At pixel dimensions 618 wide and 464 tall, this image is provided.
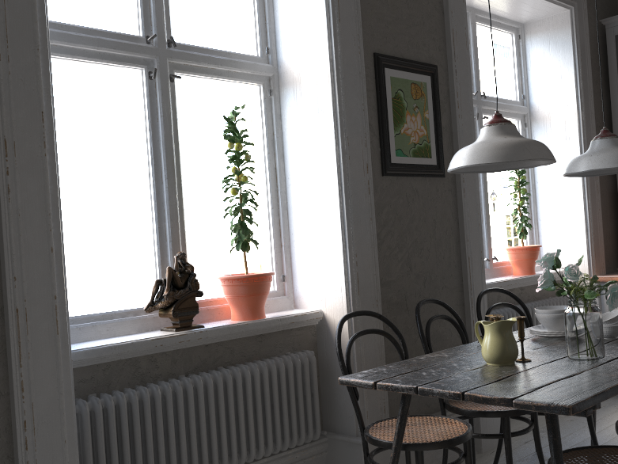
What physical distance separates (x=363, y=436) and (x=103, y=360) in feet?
3.62

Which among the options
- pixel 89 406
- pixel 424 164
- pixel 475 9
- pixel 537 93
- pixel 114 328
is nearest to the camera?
pixel 89 406

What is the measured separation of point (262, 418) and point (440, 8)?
7.99ft

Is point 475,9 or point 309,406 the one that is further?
point 475,9

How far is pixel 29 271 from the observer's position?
7.36ft

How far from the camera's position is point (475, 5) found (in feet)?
15.7

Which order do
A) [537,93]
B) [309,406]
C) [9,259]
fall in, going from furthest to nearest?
[537,93] > [309,406] > [9,259]

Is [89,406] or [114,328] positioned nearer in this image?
[89,406]

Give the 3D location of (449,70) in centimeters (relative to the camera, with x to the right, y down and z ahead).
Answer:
(79, -91, 395)

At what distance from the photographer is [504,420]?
9.96ft

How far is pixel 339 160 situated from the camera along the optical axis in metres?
3.29

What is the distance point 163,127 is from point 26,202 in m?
0.94

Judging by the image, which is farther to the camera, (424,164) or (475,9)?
(475,9)

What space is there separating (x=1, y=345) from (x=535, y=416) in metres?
2.33

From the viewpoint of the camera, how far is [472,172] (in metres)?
2.70

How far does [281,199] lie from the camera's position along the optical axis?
3532 mm

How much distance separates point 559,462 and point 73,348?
172 centimetres

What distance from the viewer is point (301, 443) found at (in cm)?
320

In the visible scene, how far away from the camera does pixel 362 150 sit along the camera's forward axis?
3.37 metres

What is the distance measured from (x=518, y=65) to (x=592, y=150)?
2.37 meters

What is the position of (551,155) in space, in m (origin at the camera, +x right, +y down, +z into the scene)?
(0.83, -0.26, 2.41)

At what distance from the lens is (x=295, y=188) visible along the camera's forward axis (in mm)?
3497

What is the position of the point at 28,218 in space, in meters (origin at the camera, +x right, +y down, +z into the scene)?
(-0.90, -0.04, 2.25)
